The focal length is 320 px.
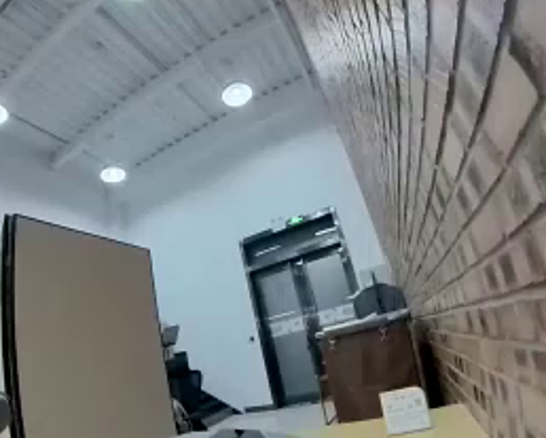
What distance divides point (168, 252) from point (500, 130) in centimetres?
655.3

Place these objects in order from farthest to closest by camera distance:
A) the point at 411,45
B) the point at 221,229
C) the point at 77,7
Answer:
1. the point at 221,229
2. the point at 77,7
3. the point at 411,45

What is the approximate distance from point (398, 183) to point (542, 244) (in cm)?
79.7

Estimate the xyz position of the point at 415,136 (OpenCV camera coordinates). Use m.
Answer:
(0.281, -0.168, 0.613)

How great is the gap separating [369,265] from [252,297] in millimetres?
2081

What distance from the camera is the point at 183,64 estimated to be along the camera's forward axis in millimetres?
5101

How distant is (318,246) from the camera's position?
17.830ft

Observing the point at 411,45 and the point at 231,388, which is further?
the point at 231,388

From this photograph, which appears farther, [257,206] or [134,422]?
[257,206]

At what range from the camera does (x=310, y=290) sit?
5300mm

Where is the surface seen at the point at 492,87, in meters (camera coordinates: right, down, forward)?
(0.202, -0.127, 0.266)

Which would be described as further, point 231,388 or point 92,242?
point 231,388

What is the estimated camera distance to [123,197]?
713.2 cm

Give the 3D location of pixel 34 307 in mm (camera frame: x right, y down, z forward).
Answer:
(-1056, 363, 1159)

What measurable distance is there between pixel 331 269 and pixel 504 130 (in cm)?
515.1

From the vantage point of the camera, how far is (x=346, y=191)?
18.076 feet

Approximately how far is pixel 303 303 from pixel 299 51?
13.643 feet

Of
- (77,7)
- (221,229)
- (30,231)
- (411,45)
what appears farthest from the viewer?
(221,229)

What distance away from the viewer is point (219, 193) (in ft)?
20.682

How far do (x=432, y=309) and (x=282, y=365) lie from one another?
4.572 m

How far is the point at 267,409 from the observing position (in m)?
4.867

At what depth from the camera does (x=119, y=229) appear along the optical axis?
6841mm

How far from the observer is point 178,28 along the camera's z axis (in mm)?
4565
